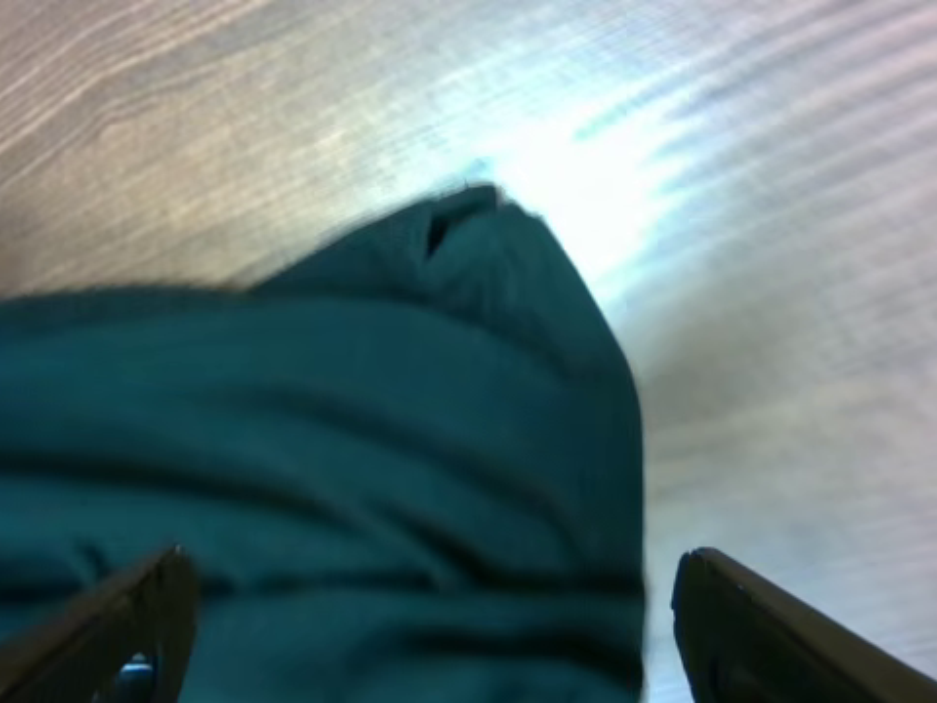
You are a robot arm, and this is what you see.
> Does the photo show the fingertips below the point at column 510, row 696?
no
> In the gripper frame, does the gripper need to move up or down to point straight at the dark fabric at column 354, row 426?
down
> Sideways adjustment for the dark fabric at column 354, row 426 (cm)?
left: 3.3 cm
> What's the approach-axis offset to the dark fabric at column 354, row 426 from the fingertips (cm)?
15.2 cm
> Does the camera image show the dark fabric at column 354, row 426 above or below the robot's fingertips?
above
